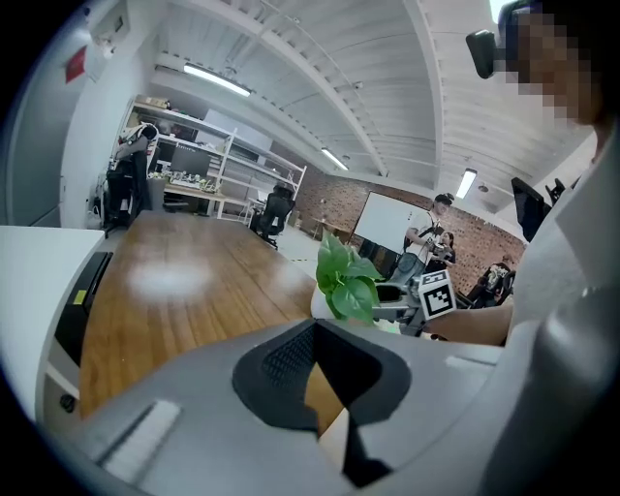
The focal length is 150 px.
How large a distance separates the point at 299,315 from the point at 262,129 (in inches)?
166.02

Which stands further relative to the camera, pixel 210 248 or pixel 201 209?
pixel 201 209

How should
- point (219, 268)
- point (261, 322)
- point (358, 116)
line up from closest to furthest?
1. point (261, 322)
2. point (219, 268)
3. point (358, 116)

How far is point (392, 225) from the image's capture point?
2.455 metres

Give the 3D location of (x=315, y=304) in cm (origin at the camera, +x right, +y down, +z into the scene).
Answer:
(0.1, 13.6, 34.6)

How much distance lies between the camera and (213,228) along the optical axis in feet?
2.166

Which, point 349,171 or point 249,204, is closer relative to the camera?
point 249,204

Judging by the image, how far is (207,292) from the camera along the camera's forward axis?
11.37 inches

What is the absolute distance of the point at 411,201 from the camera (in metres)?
3.530

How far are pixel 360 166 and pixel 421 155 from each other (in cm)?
217.8

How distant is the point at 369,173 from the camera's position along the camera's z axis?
13.561ft

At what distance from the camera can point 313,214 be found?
17.115 ft

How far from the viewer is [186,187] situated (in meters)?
1.586

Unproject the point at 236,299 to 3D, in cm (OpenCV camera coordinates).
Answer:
(-18.2, 11.9, 31.1)

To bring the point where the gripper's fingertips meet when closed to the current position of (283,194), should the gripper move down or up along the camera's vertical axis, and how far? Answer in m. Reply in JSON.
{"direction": "up", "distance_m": 1.015}

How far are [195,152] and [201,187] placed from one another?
2.059 feet

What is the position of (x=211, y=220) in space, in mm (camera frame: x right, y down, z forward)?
(-611, -170, 762)

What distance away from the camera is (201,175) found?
187.7 centimetres

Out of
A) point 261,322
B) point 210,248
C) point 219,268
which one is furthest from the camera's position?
point 210,248

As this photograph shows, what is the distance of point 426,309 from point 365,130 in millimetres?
3469

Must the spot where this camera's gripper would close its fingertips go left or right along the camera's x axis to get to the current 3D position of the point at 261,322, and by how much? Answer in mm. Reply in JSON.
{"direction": "left", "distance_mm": 121}

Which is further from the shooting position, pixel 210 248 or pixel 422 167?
pixel 422 167

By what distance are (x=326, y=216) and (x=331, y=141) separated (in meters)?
2.318

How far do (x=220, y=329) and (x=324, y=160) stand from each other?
16.978 feet

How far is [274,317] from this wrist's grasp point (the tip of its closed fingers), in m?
0.244

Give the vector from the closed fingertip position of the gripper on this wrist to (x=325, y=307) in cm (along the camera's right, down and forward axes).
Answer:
(1.5, 8.1, 21.4)

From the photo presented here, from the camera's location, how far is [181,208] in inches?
41.81
